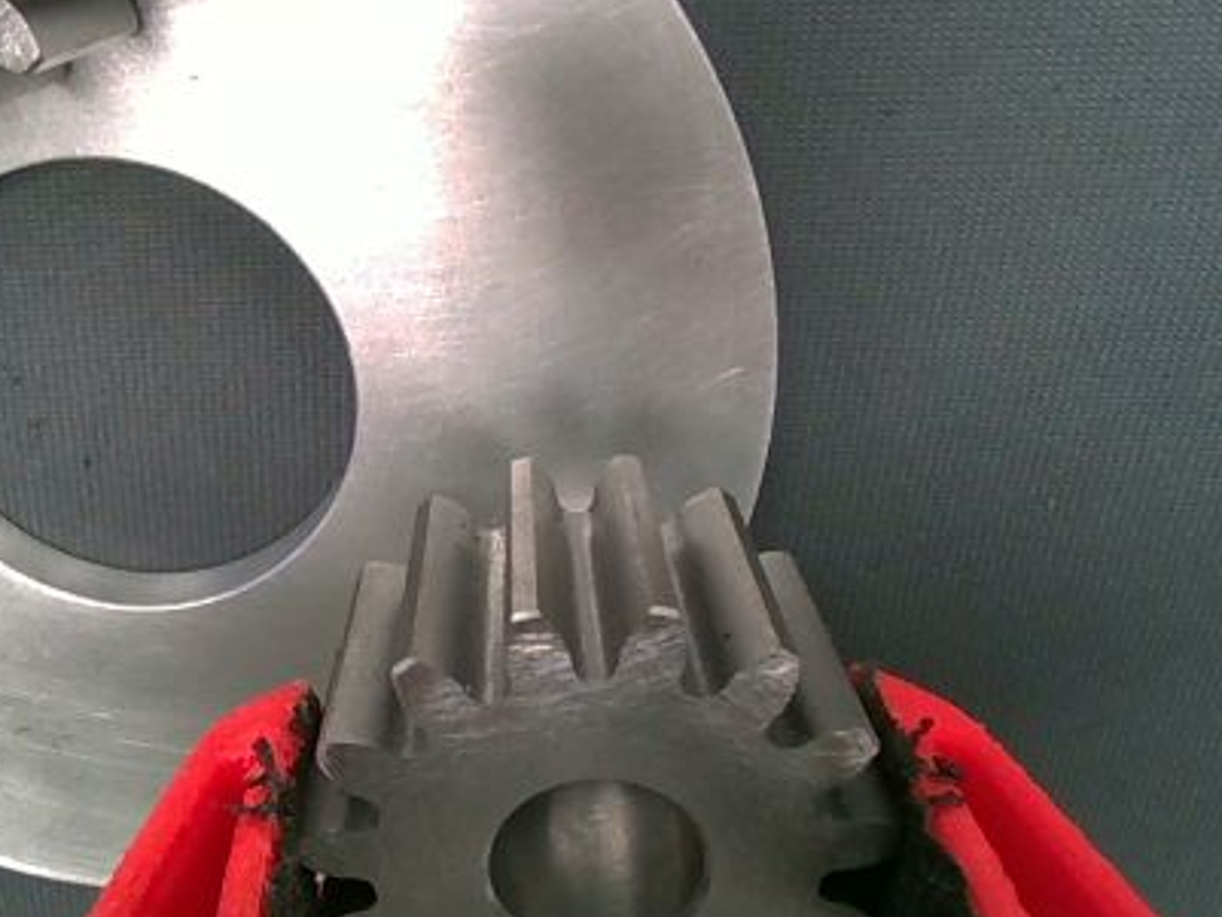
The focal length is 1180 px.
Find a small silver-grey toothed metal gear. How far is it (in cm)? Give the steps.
Location: (598, 747)
Edges: (328, 714), (891, 820)
Size in pixels = √((891 - 328)² + (820 - 714)²) = 573 px
Physical size ≈ 3.9 cm
Distance from the camera = focal length · physical size / size in pixels = 1180 · 3.9 / 573 = 8.0 cm
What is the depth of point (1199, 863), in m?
0.155
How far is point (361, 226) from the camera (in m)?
0.117
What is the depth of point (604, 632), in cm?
8.1
